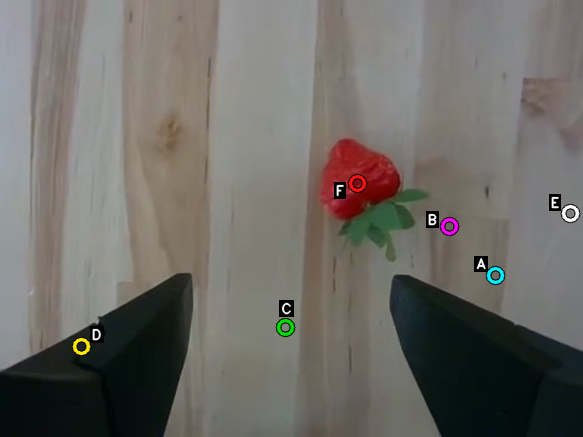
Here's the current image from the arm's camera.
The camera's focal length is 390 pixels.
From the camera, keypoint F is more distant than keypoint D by 9.4 cm.
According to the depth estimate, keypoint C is 18.5 cm from the camera.
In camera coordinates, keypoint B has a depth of 18.5 cm.
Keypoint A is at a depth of 18.8 cm.
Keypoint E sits 18.6 cm from the camera.
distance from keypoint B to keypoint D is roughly 16.3 cm
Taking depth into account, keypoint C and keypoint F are 7.6 cm apart.
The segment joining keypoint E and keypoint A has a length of 4.3 cm.
